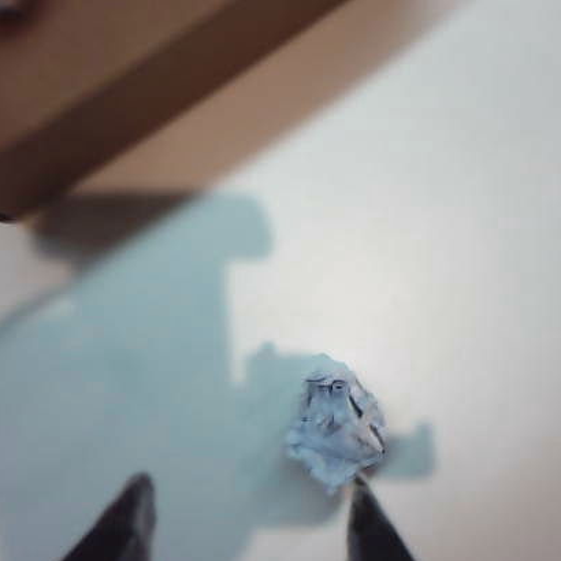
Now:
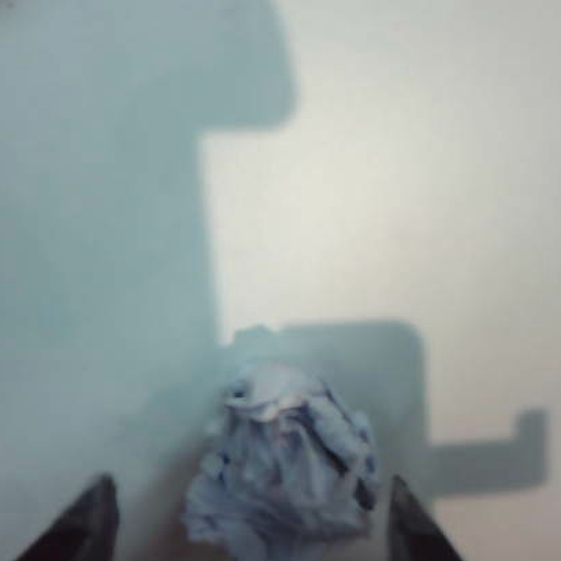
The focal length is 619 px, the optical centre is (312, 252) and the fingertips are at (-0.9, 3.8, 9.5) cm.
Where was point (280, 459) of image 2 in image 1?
[333, 407]
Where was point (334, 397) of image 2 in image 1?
[359, 382]
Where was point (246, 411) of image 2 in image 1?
[316, 381]
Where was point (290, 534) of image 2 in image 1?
[339, 457]
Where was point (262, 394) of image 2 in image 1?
[324, 372]
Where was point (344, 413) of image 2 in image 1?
[363, 390]
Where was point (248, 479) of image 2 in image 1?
[318, 423]
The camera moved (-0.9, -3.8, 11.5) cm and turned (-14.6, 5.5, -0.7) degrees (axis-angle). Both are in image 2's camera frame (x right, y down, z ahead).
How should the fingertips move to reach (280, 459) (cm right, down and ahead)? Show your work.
Same point in image 1: (333, 407)
Lens distortion: small
Corrected for the turn = (333, 407) rotated by (14.6, -5.5, 0.7) degrees = (273, 246)
Shift in y = 246 - 459 = -213 px
Pixels from centre = 246 - 252 = -6 px
Depth = (focal length × move down - pixels from centre × move ahead) / shift = (619 × (-3.8) - (-6) × 11.5) / (-213) = (-2352.2 - (-69)) / (-213) = -2283.2 / (-213) = 10.7 cm
Right of the camera = (x - centre x) × depth / focal length = (280 - 312) × 10.7 / 619 = -0.6 cm
Down from the camera = (y - centre y) × depth / focal length = (459 - 252) × 10.7 / 619 = 3.6 cm
From the fingertips = (right, down, depth) - fingertips = (-0.6, 3.6, 10.7) - (-0.9, 3.8, 9.5) = (0.3, -0.2, 1.2) cm
Would the fingertips close on that exact spot? maybe
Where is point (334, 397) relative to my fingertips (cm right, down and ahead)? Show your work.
Same point in image 1: (359, 382)
Lens distortion: small
Corrected for the turn = (359, 382) rotated by (14.6, -5.5, 0.7) degrees = (298, 222)
Shift in y = 222 - 397 = -175 px
Pixels from centre = 222 - 252 = -30 px
Depth = (focal length × move down - pixels from centre × move ahead) / shift = (619 × (-3.8) - (-30) × 11.5) / (-175) = (-2352.2 - (-345)) / (-175) = -2007.2 / (-175) = 11.5 cm
Right of the camera = (x - centre x) × depth / focal length = (334 - 312) × 11.5 / 619 = 0.4 cm
Down from the camera = (y - centre y) × depth / focal length = (397 - 252) × 11.5 / 619 = 2.7 cm
From the fingertips = (right, down, depth) - fingertips = (0.4, 2.7, 11.5) - (-0.9, 3.8, 9.5) = (1.3, -1.1, 2.0) cm
Would the fingertips close on that exact spot? no
